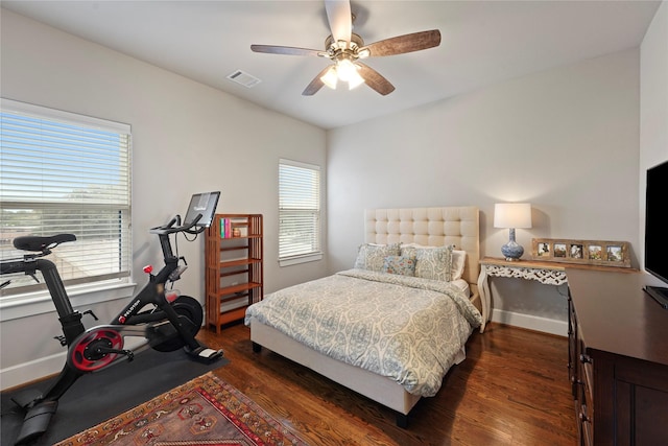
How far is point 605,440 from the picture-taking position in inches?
35.6

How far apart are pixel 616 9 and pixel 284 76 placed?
2846 millimetres

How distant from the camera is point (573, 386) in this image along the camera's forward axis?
1901mm

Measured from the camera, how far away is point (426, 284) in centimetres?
272

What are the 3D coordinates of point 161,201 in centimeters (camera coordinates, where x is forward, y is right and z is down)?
(299, -185, -23)

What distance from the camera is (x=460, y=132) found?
3.58 meters

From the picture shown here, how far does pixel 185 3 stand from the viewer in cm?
204

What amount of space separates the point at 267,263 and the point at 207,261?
3.02 ft

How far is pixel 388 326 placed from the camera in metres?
1.89

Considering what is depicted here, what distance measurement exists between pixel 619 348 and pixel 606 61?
10.5ft

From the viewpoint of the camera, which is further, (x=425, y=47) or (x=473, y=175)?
(x=473, y=175)

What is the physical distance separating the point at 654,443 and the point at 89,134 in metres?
3.89

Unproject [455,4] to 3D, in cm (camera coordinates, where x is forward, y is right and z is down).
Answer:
(204, 89, -160)

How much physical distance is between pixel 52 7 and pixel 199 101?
130cm

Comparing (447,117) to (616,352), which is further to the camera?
(447,117)

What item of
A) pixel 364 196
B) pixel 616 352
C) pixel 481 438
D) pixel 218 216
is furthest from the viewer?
pixel 364 196

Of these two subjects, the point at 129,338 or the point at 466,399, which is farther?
the point at 129,338

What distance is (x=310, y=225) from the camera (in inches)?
191

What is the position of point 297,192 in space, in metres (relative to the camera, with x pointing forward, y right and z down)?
(4.60, -0.59, -0.50)

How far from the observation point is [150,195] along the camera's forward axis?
9.55ft

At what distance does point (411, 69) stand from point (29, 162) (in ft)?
11.6

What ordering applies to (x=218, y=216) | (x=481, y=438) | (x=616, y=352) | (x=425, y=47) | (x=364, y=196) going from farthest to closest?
1. (x=364, y=196)
2. (x=218, y=216)
3. (x=425, y=47)
4. (x=481, y=438)
5. (x=616, y=352)

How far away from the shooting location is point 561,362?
2.46 metres
